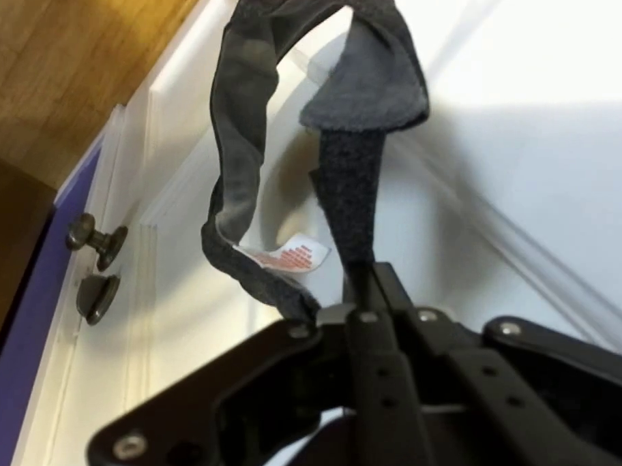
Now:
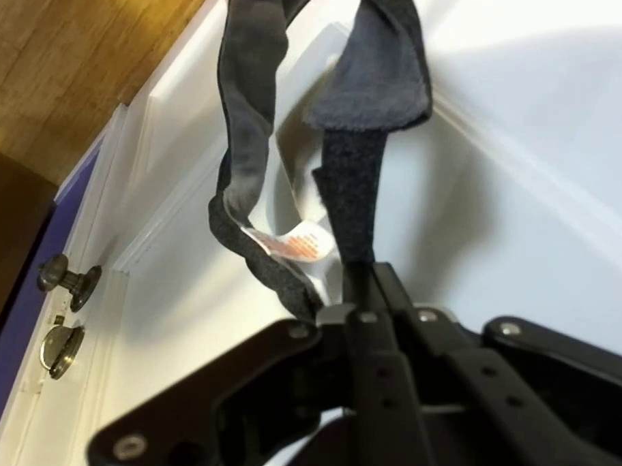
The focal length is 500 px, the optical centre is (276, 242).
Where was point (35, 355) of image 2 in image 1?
[66, 311]
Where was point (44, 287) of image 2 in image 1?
[72, 245]
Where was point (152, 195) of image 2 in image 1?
[173, 156]
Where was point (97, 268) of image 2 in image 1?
[123, 227]
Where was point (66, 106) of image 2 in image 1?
[64, 108]
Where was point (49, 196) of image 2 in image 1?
[48, 199]
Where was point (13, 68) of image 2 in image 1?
[11, 71]
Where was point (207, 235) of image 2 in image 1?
hidden
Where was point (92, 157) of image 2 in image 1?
[92, 157]
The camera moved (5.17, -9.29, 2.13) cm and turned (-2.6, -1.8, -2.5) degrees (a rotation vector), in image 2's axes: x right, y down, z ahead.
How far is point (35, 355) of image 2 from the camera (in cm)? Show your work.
In image 1: (66, 311)
Lens distortion: small
Without the rotation = (66, 311) rotated by (2.6, 1.8, 2.5) degrees = (83, 279)
Disparity in y = 279 − 355 = -76 px
Pixels from centre = 279 − 242 = 37 px
Depth = (focal length × move down − pixels from centre × move ahead) ÷ disparity = (500 × (-9.29) − 37 × 2.13) ÷ (-76) = (-4645 − 78.81) ÷ (-76) = -4723.81 ÷ (-76) = 62.2 cm
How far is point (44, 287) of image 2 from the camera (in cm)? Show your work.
In image 1: (72, 245)
Lens distortion: small
Without the rotation = (72, 245) rotated by (2.6, 1.8, 2.5) degrees = (90, 214)
Disparity in y = 214 − 287 = -73 px
Pixels from centre = 214 − 242 = -28 px
Depth = (focal length × move down − pixels from centre × move ahead) ÷ disparity = (500 × (-9.29) − (-28) × 2.13) ÷ (-73) = (-4645 − (-59.64)) ÷ (-73) = -4585.36 ÷ (-73) = 62.8 cm
